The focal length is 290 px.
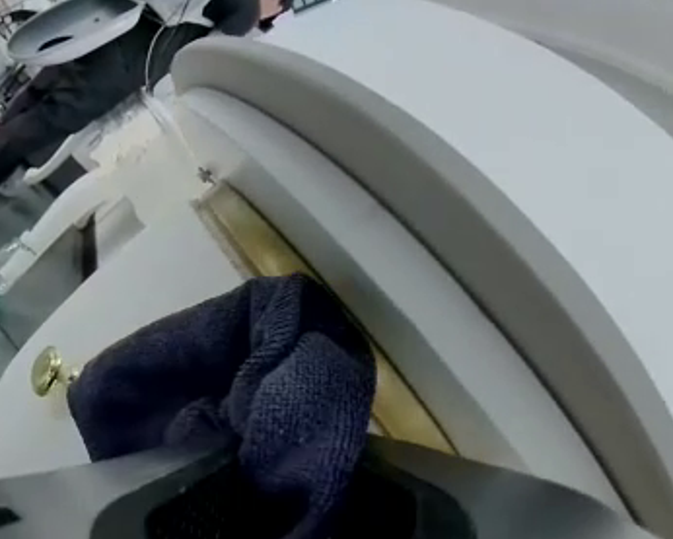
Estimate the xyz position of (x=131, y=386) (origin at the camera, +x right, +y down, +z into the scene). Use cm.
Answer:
(-7.8, 4.5, 9.1)

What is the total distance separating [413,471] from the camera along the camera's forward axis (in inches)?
2.61

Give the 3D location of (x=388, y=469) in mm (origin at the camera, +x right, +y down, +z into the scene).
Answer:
(15, 53, 69)

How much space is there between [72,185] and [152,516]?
796mm

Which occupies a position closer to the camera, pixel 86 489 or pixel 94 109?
pixel 86 489

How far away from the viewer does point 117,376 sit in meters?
0.09

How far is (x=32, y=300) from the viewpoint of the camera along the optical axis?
643 mm

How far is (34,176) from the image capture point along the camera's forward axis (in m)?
0.90

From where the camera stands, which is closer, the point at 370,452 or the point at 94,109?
the point at 370,452

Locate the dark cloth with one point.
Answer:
(251,376)

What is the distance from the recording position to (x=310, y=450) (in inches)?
2.74

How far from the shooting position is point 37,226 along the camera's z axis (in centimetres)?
47.9

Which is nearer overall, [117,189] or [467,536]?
[467,536]

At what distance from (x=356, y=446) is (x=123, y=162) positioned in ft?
2.50

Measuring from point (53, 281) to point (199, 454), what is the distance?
49.45 inches

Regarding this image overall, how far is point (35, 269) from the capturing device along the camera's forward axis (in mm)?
734

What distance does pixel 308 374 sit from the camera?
78mm

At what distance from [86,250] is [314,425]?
5.139 ft
